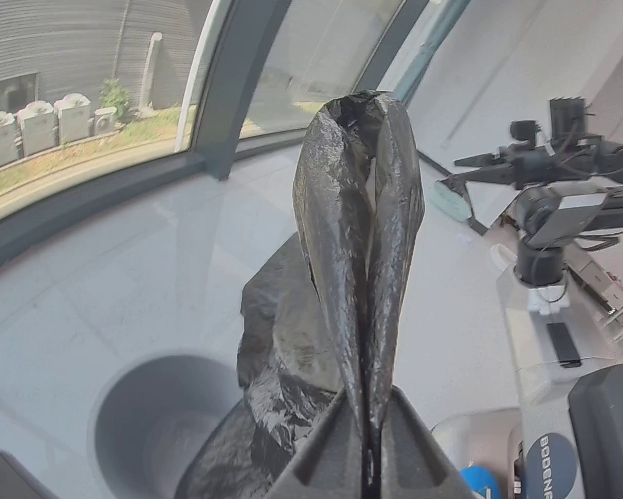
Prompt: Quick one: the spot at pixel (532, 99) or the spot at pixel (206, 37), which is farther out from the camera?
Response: The spot at pixel (532, 99).

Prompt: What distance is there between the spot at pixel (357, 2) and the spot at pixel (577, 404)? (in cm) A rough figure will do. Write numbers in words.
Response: One hundred eighty centimetres.

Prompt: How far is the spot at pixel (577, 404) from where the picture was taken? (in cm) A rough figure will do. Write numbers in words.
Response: Fifteen centimetres.

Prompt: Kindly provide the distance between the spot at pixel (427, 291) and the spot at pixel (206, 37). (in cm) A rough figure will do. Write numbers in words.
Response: One hundred twenty-three centimetres.

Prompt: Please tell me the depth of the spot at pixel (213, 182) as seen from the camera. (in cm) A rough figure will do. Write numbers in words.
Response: One hundred centimetres.

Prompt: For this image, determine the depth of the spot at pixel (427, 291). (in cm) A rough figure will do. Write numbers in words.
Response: One hundred four centimetres.

